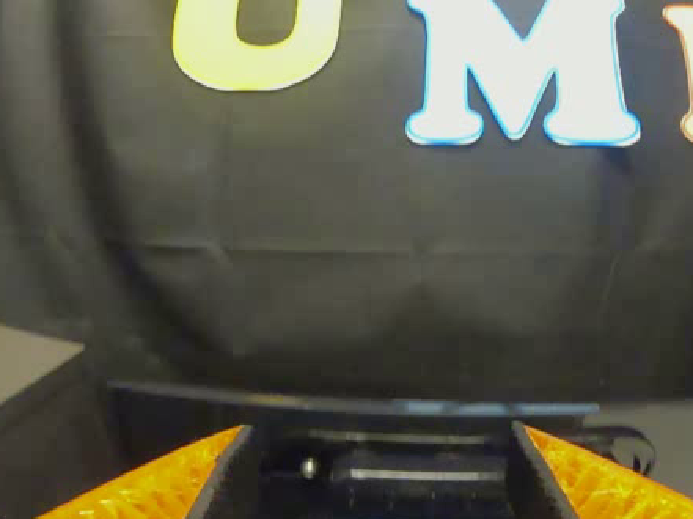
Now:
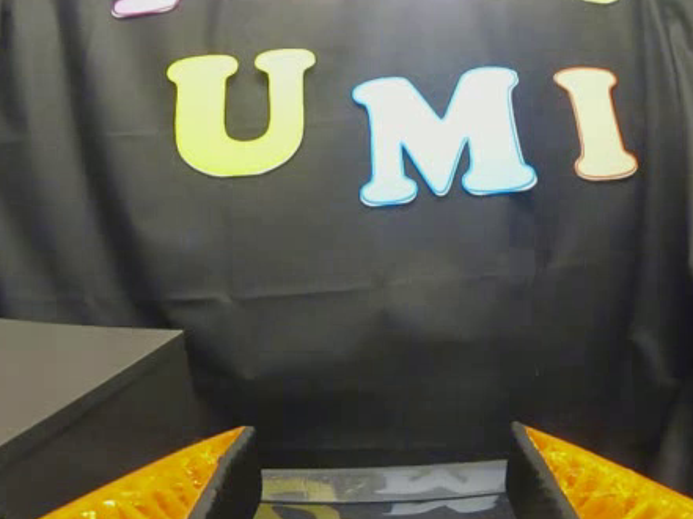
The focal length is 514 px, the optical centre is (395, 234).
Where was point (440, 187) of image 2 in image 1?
[514, 128]
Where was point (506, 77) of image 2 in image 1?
[609, 0]
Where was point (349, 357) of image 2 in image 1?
[366, 341]
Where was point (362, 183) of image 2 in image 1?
[409, 111]
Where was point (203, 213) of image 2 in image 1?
[197, 135]
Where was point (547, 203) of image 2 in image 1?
[645, 167]
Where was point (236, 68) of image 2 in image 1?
out of view
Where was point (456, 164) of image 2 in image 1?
[537, 100]
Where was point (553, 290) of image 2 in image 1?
[636, 278]
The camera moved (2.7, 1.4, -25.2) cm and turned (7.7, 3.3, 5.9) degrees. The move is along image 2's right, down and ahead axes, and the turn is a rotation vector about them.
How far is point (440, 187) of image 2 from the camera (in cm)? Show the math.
Match in image 1: (514, 128)
Lens distortion: too large to triangulate
Depth ≈ 102.0 cm
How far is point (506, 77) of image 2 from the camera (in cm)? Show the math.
Match in image 1: (609, 0)
Lens distortion: too large to triangulate
Depth ≈ 105.5 cm
